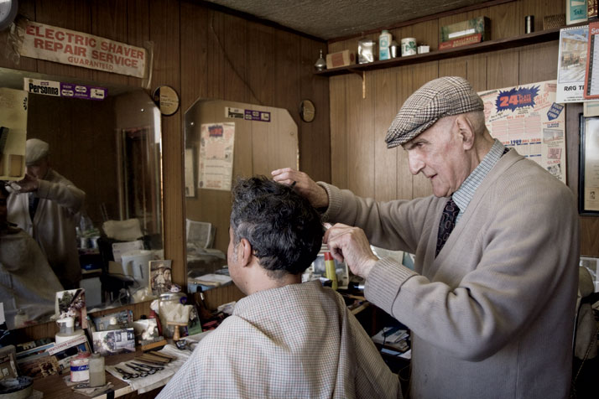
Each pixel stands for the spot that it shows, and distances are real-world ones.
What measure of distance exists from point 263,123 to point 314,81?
2.34ft

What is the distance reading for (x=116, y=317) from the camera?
7.61ft

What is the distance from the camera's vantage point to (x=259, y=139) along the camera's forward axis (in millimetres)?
3178

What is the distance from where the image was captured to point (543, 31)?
271cm

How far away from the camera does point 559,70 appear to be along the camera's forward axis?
2.69m

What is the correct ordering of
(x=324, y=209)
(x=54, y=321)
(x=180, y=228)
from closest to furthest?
(x=324, y=209) → (x=54, y=321) → (x=180, y=228)

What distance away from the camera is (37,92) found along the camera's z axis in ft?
6.73

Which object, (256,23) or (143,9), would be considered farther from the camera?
(256,23)

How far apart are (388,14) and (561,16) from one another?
1.06m

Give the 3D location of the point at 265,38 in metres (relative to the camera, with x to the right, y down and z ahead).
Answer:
(-0.24, -1.12, 3.22)

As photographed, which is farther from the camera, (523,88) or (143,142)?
(523,88)

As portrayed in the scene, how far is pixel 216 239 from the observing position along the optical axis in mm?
2875

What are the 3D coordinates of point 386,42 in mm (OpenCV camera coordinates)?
(627, -1136, 3344)

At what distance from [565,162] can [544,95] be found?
0.43 meters

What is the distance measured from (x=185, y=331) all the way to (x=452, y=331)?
5.56ft

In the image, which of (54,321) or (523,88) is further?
(523,88)

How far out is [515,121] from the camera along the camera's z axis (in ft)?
9.76

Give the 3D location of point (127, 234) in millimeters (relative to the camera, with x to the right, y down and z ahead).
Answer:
(-899, 182, 2414)

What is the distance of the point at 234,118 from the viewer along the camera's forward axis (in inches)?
118

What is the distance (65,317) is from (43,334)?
12cm

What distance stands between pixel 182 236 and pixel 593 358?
7.24 feet

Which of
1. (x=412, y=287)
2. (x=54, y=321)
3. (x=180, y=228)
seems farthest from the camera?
(x=180, y=228)

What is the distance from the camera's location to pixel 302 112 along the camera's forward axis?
139 inches
